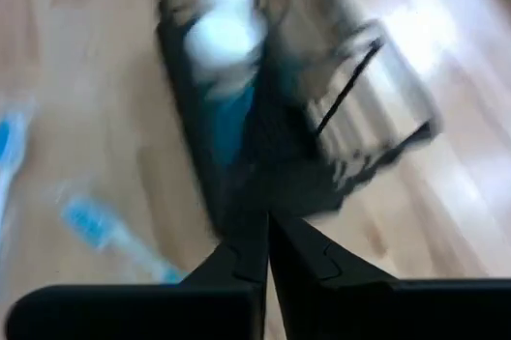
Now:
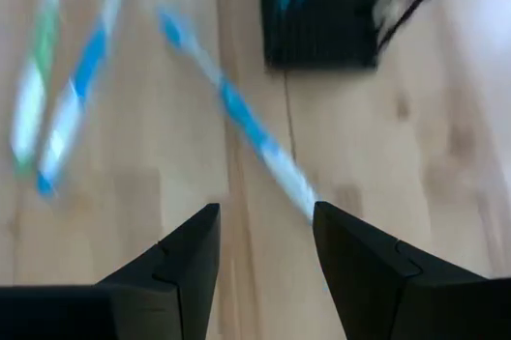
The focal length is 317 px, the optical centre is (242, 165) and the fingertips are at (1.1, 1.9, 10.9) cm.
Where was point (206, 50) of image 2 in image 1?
[138, 238]
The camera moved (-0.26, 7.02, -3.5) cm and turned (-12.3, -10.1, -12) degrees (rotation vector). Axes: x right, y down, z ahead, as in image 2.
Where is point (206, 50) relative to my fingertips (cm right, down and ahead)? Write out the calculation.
Same point in image 1: (138, 238)
Lens distortion: small
With the camera's turn undone = (138, 238) rotated by (12.3, 10.1, 12) degrees = (193, 151)
Shift in y = 151 - 50 = 101 px
Pixels from centre = 151 - 165 = -14 px
Depth = (focal length * move down - pixels from centre * move ahead) / shift = (317 * 7.02 - (-14) * (-3.5)) / 101 = (2225.34 - 49) / 101 = 2176.34 / 101 = 21.5 cm
Right of the camera = (x - centre x) * depth / focal length = (206 - 242) * 21.5 / 317 = -2.4 cm
Down from the camera = (y - centre y) * depth / focal length = (50 - 165) * 21.5 / 317 = -7.8 cm
Offset = (right, down, depth) - fingertips = (-2.4, -7.8, 21.5) - (1.1, 1.9, 10.9) = (-3.5, -9.7, 10.6) cm
Would the fingertips close on that exact spot? no
